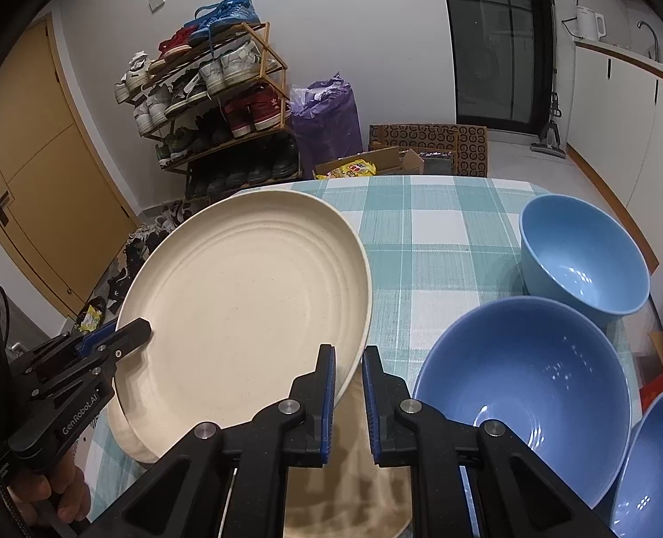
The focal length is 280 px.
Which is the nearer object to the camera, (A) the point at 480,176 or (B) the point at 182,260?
(B) the point at 182,260

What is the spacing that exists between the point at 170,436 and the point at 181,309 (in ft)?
0.311

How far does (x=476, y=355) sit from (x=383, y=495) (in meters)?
0.135

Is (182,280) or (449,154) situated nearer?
(182,280)

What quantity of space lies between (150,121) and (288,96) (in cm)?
59.6

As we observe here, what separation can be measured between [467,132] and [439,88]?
21.6 cm

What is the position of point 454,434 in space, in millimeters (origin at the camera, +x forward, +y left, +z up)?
(64, -36, -48)

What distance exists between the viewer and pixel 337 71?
0.884m

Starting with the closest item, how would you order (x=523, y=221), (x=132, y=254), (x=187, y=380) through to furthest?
(x=187, y=380)
(x=523, y=221)
(x=132, y=254)

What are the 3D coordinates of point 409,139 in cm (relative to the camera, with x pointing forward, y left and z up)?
(99.4, -30.9, 53.0)

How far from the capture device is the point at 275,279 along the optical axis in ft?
0.582

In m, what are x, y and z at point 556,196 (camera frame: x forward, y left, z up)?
(0.229, -0.256, 0.090)

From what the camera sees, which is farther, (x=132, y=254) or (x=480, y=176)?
(x=132, y=254)

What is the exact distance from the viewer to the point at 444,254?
32.3 cm

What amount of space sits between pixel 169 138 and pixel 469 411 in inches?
54.18

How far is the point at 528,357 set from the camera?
6.90 inches

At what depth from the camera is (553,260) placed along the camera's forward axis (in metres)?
0.259

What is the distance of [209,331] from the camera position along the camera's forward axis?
0.170 metres

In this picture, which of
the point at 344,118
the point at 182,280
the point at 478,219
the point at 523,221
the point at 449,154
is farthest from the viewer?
the point at 449,154

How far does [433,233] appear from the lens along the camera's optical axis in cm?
35.3

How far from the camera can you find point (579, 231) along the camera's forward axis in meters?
0.229

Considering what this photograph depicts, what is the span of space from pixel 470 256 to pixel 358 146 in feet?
2.748

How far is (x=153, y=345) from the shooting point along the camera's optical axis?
17.2cm
